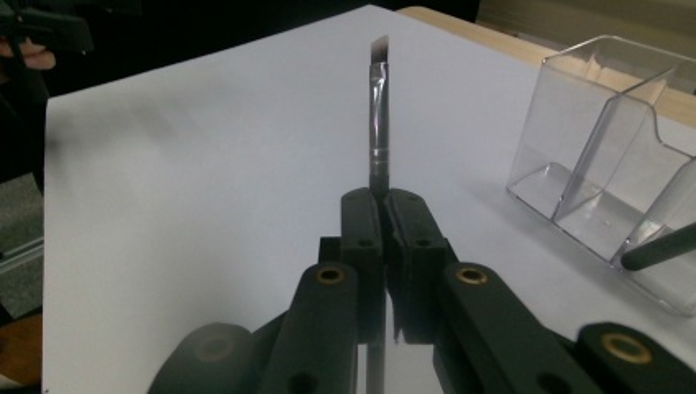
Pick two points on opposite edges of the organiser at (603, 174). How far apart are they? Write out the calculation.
Physical span: about 13.6 cm
Edges: (601, 36), (601, 258)
Apparent span = 258 - 36 = 222 px
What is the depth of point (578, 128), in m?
0.197
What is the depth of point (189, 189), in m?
0.302
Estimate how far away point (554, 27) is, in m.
1.393
